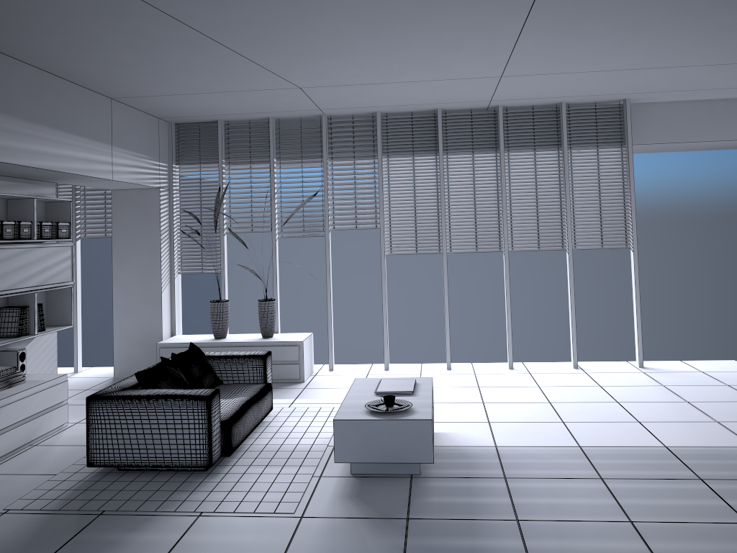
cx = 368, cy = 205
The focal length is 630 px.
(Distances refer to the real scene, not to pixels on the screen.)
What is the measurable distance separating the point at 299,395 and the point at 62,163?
3129 millimetres

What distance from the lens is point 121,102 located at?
6650 millimetres

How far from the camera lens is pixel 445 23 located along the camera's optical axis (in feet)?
14.6

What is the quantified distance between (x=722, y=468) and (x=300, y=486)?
2.75 metres

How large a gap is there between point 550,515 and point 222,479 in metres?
2.10

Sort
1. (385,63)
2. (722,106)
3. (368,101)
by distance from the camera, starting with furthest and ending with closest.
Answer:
(722,106) → (368,101) → (385,63)

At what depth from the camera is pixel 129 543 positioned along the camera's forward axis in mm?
3364

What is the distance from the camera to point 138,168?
22.9 feet

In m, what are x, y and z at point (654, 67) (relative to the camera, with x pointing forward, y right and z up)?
(5.87, 2.65, 1.28)

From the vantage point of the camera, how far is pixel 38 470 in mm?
4491

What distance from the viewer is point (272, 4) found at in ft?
13.1

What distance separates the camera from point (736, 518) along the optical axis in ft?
11.3

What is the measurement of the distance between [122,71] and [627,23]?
13.4 ft

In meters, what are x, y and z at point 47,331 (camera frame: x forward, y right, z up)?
(5.80, -2.93, -1.15)

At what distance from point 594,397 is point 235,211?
4536mm

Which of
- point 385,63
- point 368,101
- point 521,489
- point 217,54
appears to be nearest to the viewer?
point 521,489

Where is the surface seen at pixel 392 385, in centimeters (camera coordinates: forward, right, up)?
(494, 19, -140)

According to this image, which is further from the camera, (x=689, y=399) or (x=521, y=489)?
(x=689, y=399)

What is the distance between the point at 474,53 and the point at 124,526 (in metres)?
4.14

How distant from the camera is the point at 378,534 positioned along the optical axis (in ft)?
11.1

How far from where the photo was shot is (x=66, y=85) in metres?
5.66

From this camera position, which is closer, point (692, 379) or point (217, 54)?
point (217, 54)

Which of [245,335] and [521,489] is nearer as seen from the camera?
[521,489]
